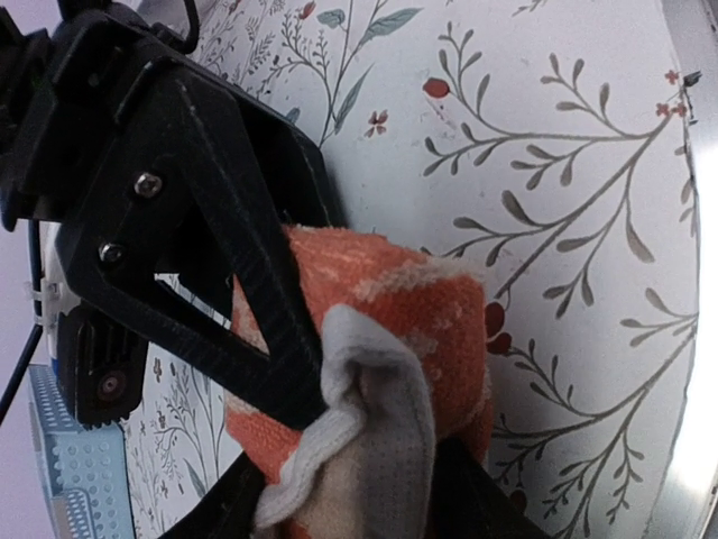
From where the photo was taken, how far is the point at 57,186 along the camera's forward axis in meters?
0.075

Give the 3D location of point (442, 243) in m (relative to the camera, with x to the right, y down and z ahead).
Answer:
(0.025, -0.006, 0.109)

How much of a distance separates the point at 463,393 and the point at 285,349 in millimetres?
36

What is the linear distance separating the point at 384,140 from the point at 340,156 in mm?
20

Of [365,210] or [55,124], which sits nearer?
[55,124]

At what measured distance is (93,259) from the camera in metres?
0.081

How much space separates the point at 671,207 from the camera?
0.224ft

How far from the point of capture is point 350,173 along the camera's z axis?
0.447ft

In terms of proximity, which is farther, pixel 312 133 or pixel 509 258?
pixel 312 133

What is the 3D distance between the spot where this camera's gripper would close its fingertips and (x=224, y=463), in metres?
0.115

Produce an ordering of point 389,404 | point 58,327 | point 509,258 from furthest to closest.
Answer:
1. point 58,327
2. point 509,258
3. point 389,404

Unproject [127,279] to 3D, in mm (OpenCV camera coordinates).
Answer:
(-58, 4, 86)

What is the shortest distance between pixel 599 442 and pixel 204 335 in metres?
0.097

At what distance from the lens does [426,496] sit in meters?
0.063

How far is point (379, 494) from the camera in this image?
6.1 cm

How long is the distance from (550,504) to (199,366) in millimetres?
95

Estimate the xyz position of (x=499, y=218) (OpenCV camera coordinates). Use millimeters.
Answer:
(39, -12, 98)

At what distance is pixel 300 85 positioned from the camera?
0.537 feet

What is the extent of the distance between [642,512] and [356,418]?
0.078 m

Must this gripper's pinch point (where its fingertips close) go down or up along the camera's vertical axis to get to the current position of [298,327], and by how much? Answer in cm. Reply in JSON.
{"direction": "up", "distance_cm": 4.0}

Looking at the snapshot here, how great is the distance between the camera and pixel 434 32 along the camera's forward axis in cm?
11.8

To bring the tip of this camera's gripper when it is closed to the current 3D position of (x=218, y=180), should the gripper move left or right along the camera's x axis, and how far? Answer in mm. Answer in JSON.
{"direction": "left", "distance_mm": 28}

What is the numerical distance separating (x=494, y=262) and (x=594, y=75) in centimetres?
6.0

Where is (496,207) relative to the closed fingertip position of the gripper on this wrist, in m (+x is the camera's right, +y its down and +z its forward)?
(0.038, -0.067, 0.005)

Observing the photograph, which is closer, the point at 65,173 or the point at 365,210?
the point at 65,173

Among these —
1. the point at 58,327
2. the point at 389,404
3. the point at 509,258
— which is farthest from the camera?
the point at 58,327

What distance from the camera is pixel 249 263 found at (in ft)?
0.239
